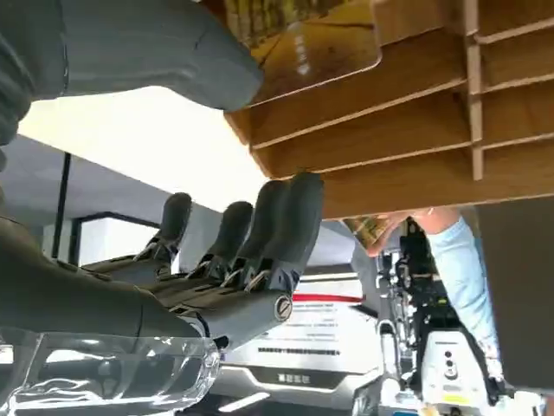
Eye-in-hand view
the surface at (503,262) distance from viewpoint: 25.1 cm
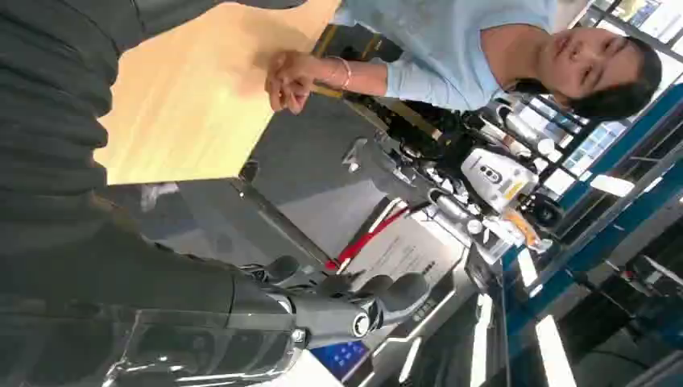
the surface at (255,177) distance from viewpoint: 244.3 cm
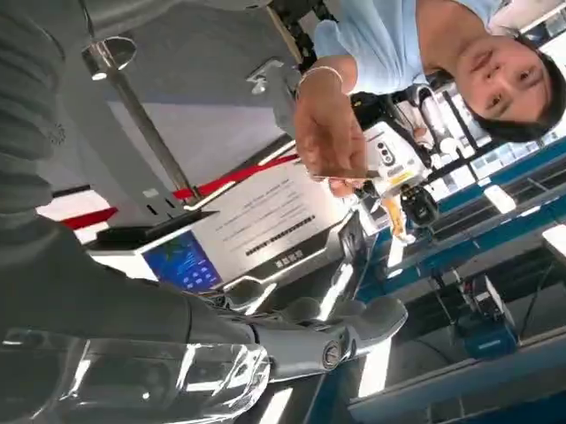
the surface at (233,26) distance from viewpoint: 249.7 cm
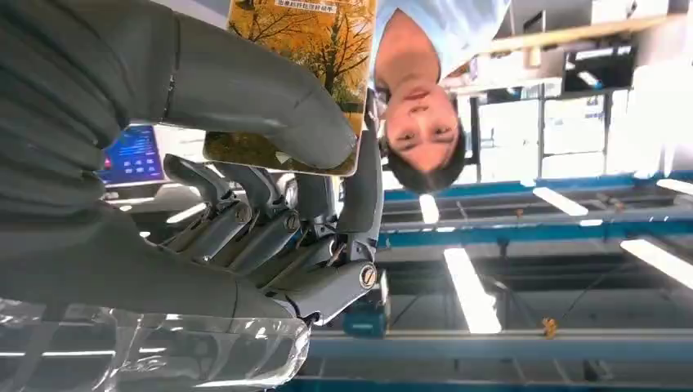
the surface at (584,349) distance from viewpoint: 187.5 cm
